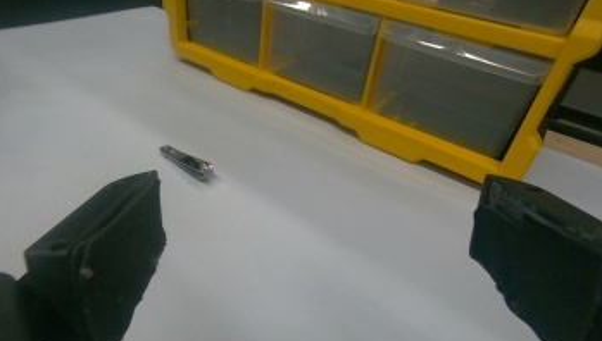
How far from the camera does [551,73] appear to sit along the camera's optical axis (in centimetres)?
24.8

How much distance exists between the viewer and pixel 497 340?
20.2 centimetres

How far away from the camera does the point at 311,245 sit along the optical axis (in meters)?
0.240

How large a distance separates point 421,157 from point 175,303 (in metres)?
0.225

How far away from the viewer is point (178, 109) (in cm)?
36.0

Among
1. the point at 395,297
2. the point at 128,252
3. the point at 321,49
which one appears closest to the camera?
the point at 128,252

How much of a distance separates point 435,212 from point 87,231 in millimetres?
256

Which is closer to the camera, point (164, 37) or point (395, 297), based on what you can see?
point (395, 297)

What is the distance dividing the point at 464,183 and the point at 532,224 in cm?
25.3

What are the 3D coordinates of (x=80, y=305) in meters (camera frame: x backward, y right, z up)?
(-0.060, -0.037, -0.023)

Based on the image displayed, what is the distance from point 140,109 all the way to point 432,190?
273 mm

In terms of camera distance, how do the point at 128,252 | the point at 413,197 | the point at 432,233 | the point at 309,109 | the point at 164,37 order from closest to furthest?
the point at 128,252
the point at 432,233
the point at 413,197
the point at 309,109
the point at 164,37

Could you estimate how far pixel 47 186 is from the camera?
0.252 meters

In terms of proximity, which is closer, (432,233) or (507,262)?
(507,262)

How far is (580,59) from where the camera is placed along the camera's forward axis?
0.236 m

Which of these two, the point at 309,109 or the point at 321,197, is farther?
the point at 309,109

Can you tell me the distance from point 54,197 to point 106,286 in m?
0.222

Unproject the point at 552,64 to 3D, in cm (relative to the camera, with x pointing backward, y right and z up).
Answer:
(-24.9, 16.1, 6.8)

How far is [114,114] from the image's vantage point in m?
0.339

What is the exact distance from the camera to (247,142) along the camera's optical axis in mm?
328

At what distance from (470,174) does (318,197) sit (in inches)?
4.90

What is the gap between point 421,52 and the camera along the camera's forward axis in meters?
0.293

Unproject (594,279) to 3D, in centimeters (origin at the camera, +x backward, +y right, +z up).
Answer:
(-6.5, 4.8, -1.8)
